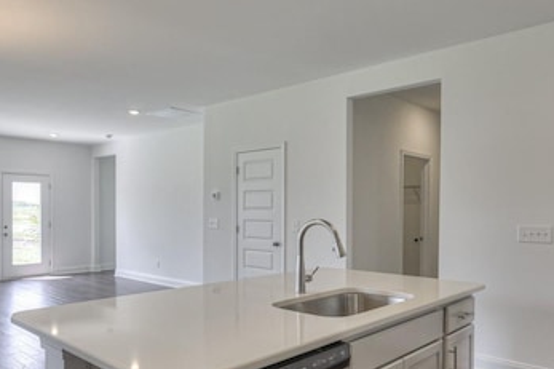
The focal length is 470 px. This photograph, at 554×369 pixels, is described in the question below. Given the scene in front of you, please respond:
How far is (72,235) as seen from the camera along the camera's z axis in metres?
9.10

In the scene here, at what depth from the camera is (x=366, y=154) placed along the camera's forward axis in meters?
5.21

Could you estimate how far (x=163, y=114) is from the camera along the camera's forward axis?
6629 millimetres

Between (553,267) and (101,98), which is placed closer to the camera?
(553,267)

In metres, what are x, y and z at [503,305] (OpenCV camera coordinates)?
(1.75, 0.97, 3.76)

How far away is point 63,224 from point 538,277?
8.21m

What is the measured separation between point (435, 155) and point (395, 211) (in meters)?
1.50

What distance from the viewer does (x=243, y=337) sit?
4.88 ft

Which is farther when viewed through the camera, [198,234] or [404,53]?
[198,234]

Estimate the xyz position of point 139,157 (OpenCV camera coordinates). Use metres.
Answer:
(-2.58, -0.49, 8.57)

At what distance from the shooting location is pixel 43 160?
8743 mm

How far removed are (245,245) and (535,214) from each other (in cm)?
314

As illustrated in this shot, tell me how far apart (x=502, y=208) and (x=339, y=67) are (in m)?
1.93

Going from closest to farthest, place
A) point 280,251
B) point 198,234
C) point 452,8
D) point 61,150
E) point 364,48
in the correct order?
point 452,8, point 364,48, point 280,251, point 198,234, point 61,150

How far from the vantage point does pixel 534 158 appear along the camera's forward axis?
12.3 ft

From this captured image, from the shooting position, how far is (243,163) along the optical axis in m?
5.80

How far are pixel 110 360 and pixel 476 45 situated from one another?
151 inches

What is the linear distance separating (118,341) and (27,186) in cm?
830

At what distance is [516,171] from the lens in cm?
382

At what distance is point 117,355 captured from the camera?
1264 millimetres

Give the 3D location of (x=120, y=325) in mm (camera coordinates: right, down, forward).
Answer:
(-574, 514, 1608)

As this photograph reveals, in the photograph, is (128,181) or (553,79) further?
(128,181)

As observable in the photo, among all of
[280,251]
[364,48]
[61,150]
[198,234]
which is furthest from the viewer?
[61,150]
